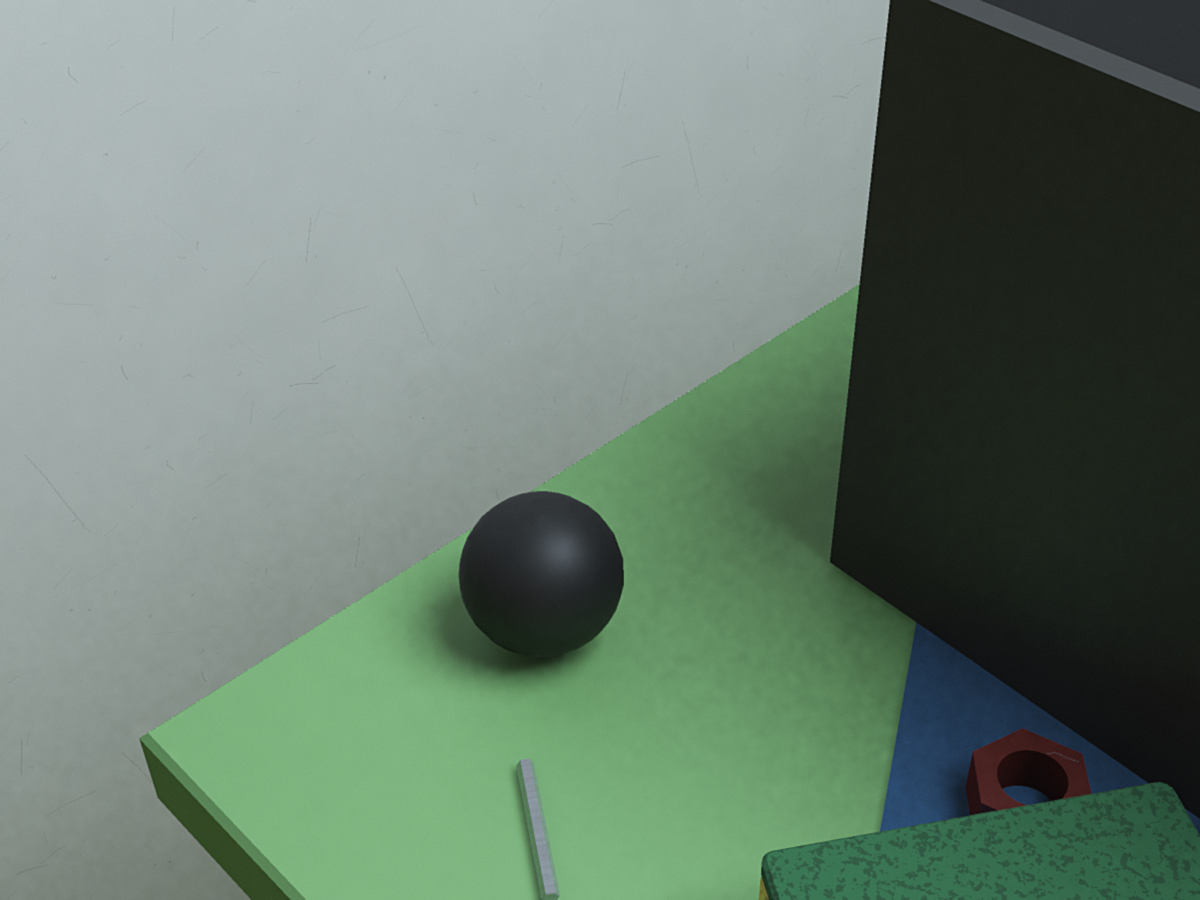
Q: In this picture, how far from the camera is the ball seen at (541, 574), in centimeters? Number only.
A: 40.3
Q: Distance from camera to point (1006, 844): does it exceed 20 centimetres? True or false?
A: true
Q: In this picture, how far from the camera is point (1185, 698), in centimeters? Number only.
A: 37.3
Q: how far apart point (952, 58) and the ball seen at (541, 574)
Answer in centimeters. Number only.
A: 15.5
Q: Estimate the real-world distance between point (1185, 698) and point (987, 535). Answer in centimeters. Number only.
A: 5.9
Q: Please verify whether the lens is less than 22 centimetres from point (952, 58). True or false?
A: false
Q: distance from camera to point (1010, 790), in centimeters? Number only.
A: 39.5
